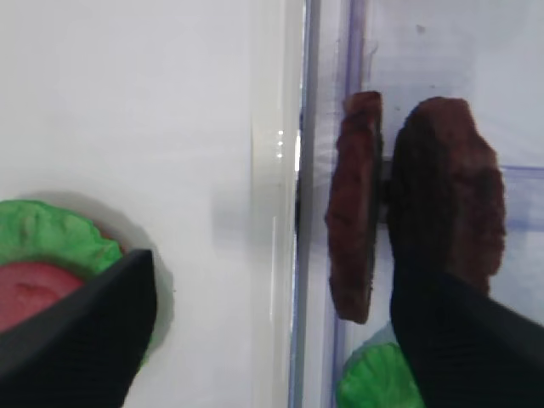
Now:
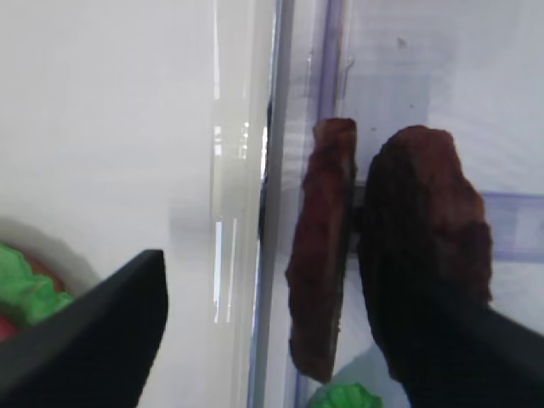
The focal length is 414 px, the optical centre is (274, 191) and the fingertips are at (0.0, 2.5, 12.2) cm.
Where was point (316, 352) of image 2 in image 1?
[353, 285]
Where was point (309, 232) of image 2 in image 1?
[344, 181]
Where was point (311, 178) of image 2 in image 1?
[344, 138]
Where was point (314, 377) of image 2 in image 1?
[351, 319]
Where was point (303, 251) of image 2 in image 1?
[339, 197]
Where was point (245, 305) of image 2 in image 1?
[284, 287]
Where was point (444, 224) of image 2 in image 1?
[461, 171]
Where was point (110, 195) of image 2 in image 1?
[162, 173]
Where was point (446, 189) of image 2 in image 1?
[463, 144]
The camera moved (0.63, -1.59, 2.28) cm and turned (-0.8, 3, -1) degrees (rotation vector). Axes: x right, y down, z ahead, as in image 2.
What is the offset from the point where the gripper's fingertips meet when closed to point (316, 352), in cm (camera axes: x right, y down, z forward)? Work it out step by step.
Same point in image 1: (353, 285)
Lens distortion: small
Without the rotation = (353, 285) rotated by (0.8, -3, 1) degrees = (329, 279)
Parallax in y = 279 - 352 = -73 px
Pixels from centre = 279 - 191 = 88 px
Depth = (focal length * move down - pixels from centre * move ahead) / parallax = (414 * (-1.59) - 88 * 2.28) / (-73) = (-658.26 - 200.64) / (-73) = -858.9 / (-73) = 11.8 cm
Right of the camera = (x - centre x) * depth / focal length = (316 - 274) * 11.8 / 414 = 1.2 cm
Down from the camera = (y - centre y) * depth / focal length = (352 - 191) * 11.8 / 414 = 4.6 cm
From the fingertips = (right, down, depth) - fingertips = (1.2, 4.6, 11.8) - (0.0, 2.5, 12.2) = (1.2, 2.1, -0.4) cm
Between the fingers? maybe
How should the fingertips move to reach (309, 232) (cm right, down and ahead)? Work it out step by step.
Same point in image 1: (344, 181)
Lens distortion: small
Without the rotation = (344, 181) rotated by (0.8, -3, 1) degrees = (322, 176)
Parallax in y = 176 - 232 = -56 px
Pixels from centre = 176 - 191 = -15 px
Depth = (focal length * move down - pixels from centre * move ahead) / parallax = (414 * (-1.59) - (-15) * 2.28) / (-56) = (-658.26 - (-34.2)) / (-56) = -624.06 / (-56) = 11.1 cm
Right of the camera = (x - centre x) * depth / focal length = (309 - 274) * 11.1 / 414 = 0.9 cm
Down from the camera = (y - centre y) * depth / focal length = (232 - 191) * 11.1 / 414 = 1.1 cm
From the fingertips = (right, down, depth) - fingertips = (0.9, 1.1, 11.1) - (0.0, 2.5, 12.2) = (0.9, -1.4, -1.1) cm
Between the fingers? maybe
